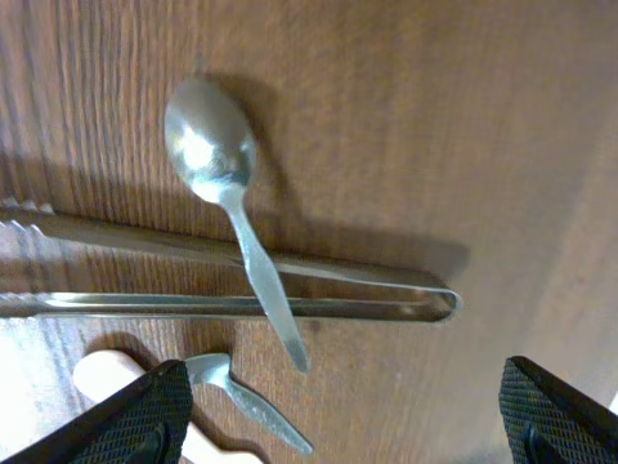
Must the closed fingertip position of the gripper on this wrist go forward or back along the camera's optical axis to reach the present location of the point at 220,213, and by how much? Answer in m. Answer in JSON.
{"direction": "forward", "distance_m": 0.075}

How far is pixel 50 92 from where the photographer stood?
0.449 feet

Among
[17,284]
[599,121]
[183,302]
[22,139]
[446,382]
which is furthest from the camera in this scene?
[446,382]

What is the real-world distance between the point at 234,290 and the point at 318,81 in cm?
9.5

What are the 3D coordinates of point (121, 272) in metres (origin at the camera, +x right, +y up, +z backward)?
(-0.072, -0.016, -0.170)

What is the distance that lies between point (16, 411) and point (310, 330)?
0.128m

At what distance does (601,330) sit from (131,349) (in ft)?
1.055

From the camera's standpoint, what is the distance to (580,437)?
61 mm

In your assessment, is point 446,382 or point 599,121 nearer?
point 599,121

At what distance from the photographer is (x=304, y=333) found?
0.692ft

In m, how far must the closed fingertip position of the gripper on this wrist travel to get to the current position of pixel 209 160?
0.088

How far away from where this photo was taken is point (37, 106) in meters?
0.138

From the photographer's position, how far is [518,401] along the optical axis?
83 millimetres

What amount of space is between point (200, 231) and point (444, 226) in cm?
11.7

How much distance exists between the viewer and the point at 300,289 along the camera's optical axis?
7.81 inches

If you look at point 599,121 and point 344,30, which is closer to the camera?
point 344,30

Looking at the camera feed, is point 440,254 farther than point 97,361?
Yes

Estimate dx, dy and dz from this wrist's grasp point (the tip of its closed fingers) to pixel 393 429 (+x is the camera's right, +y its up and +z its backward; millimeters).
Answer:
(48, -97, -176)

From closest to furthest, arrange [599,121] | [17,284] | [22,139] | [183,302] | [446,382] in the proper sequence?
[22,139]
[17,284]
[183,302]
[599,121]
[446,382]

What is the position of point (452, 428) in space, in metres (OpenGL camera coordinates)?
(0.104, -0.143, -0.294)

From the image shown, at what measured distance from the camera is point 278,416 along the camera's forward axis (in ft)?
0.761

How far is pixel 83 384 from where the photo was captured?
183 millimetres

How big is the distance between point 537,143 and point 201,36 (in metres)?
0.163

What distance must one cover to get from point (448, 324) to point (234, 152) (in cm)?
16.3

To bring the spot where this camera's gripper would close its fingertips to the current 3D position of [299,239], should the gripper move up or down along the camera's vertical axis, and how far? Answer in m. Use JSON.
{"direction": "up", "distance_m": 0.031}

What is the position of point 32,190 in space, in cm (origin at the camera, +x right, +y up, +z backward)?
(-9.2, 1.4, -14.8)

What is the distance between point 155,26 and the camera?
0.136 meters
